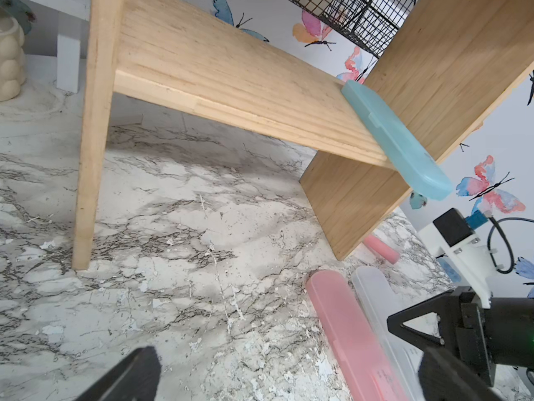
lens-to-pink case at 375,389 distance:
35.9 cm
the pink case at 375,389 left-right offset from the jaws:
Right 11.1 cm
